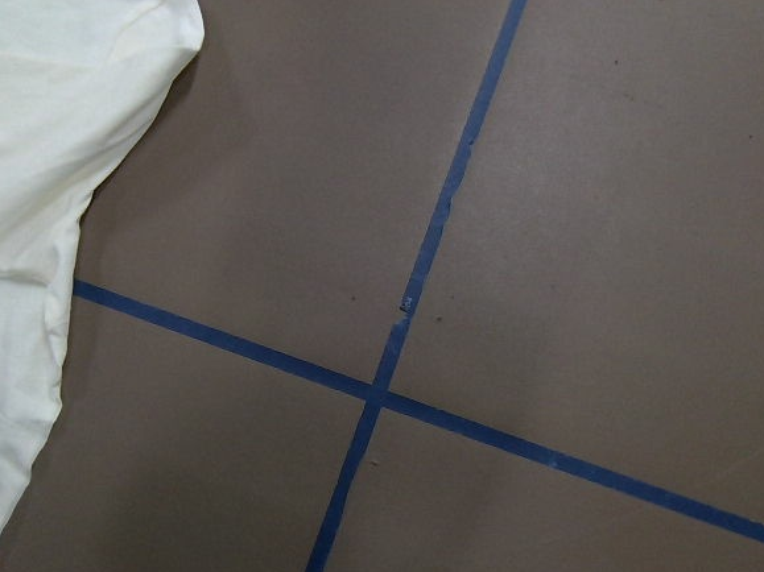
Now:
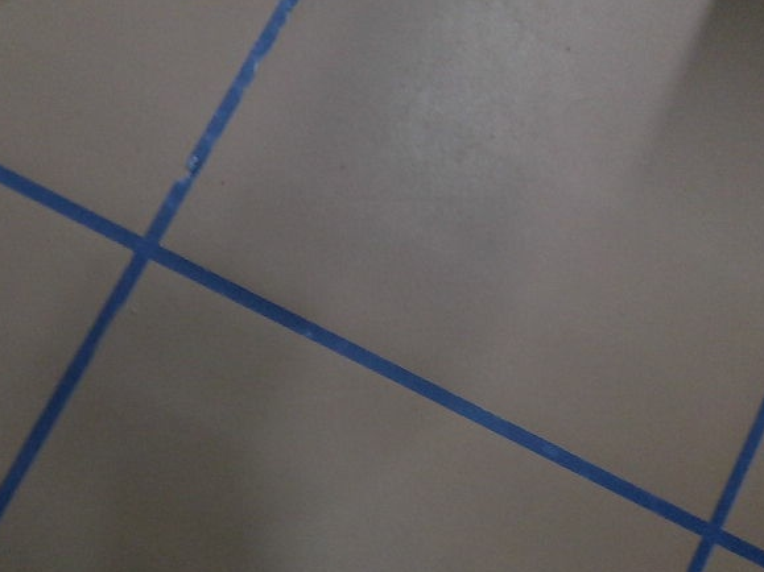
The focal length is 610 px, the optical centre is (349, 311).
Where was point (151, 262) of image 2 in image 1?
[383, 409]
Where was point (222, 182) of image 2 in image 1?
[439, 318]
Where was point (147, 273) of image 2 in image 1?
[381, 421]
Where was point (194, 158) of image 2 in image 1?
[408, 299]
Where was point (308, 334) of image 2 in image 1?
[553, 460]
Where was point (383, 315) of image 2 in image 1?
[626, 429]
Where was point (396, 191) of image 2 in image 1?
[612, 299]
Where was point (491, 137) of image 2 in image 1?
[695, 230]
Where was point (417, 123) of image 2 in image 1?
[618, 228]
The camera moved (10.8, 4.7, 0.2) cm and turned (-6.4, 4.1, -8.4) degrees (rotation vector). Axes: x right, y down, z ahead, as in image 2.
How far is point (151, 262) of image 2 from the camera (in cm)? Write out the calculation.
Same point in image 1: (383, 409)
Lens distortion: small
With the camera's turn undone = (383, 409) rotated by (6.4, -4.1, 8.4) degrees = (330, 341)
Shift in x = 330 - 151 = 179 px
Pixels from centre = 330 - 349 = -19 px
Depth = (focal length · move right - pixels from centre · move ahead) / shift = (610 · 10.8 - (-19) · 0.2) / 179 = (6588 - (-3.8)) / 179 = 6591.8 / 179 = 36.8 cm
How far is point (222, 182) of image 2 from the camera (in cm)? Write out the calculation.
Same point in image 1: (439, 318)
Lens distortion: small
With the camera's turn undone = (439, 318) rotated by (6.4, -4.1, 8.4) degrees = (398, 260)
Shift in x = 398 - 222 = 176 px
Pixels from centre = 398 - 349 = 49 px
Depth = (focal length · move right - pixels from centre · move ahead) / shift = (610 · 10.8 - 49 · 0.2) / 176 = (6588 - 9.8) / 176 = 6578.2 / 176 = 37.4 cm
